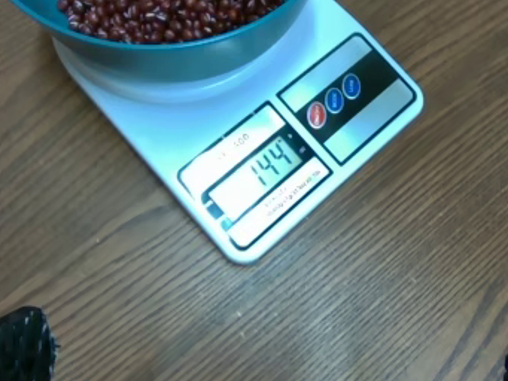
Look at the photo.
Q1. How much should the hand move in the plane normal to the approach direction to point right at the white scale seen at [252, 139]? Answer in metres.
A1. Move the gripper 0.021 metres left and 0.034 metres down.

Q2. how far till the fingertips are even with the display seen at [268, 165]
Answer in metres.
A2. About 0.170 metres along the axis.

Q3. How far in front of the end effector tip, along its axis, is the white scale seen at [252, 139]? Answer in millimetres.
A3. That'd be 179 millimetres.

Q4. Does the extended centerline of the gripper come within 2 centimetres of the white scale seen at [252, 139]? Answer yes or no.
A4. No.

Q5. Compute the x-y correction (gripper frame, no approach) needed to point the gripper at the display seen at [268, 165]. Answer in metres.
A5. The in-plane displacement from the gripper axis to the display seen at [268, 165] amounts to 0.012 metres left and 0.046 metres down.

